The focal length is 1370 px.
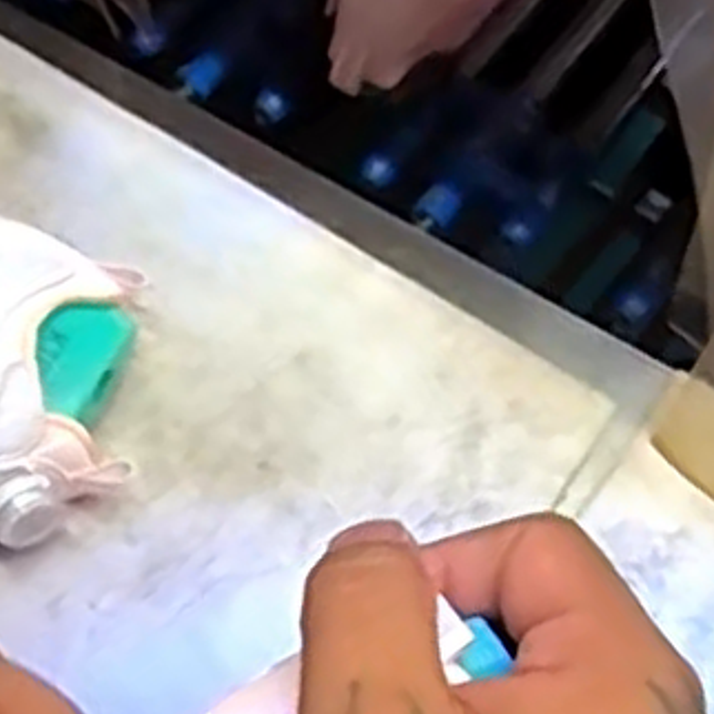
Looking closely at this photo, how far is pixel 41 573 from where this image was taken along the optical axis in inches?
19.21

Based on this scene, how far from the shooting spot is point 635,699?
0.25 meters

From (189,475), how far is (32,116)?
0.633ft

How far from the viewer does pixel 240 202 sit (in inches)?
23.10

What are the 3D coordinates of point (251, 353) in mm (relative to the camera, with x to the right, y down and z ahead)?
(-41, -1, 538)

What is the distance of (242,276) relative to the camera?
561 millimetres

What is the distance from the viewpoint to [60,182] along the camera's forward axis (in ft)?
1.93

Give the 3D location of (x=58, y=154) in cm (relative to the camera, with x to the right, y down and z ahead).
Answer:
(-12.6, -8.5, 59.5)

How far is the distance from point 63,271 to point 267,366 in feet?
0.28

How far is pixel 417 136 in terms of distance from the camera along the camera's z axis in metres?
0.67

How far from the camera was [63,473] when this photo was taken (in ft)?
1.58

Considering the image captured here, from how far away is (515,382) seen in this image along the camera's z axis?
1.734 feet

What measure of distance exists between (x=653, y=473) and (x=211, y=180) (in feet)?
0.74

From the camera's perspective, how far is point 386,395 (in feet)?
1.70

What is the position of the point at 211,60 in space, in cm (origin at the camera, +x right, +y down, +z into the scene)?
(-7.0, -14.4, 68.6)
